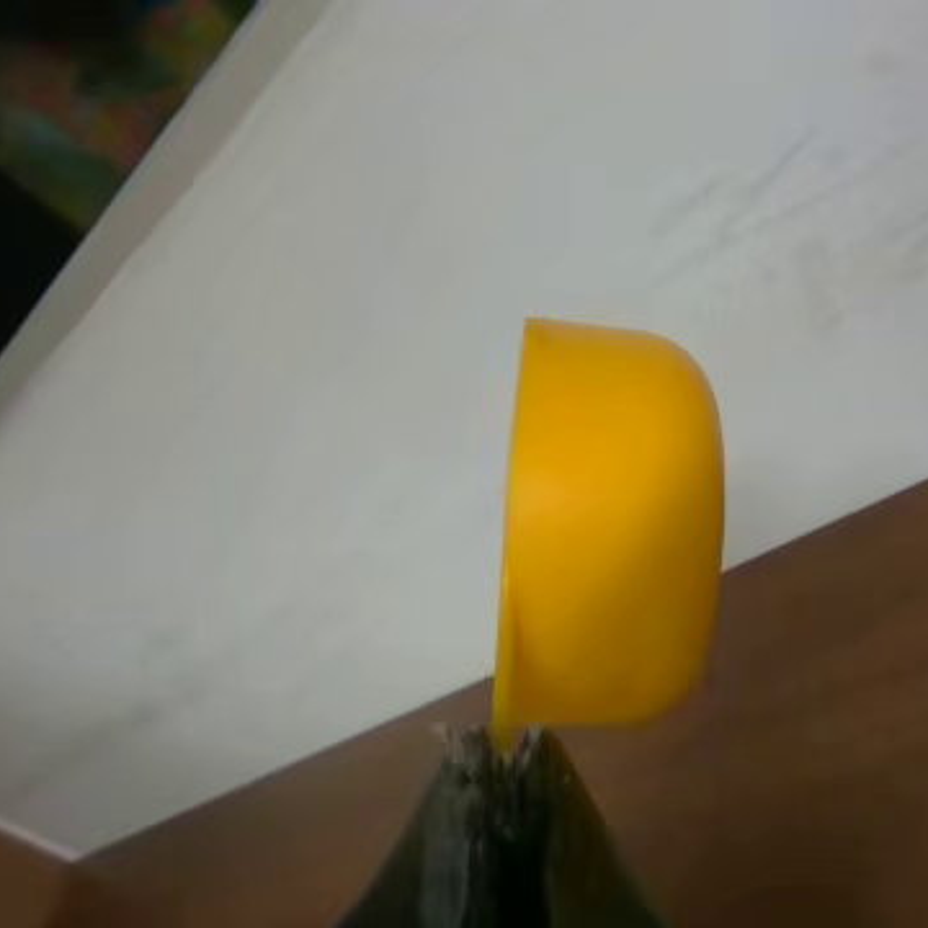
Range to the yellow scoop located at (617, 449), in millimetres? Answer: approximately 97 millimetres
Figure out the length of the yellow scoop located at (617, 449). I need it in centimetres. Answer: approximately 5 centimetres
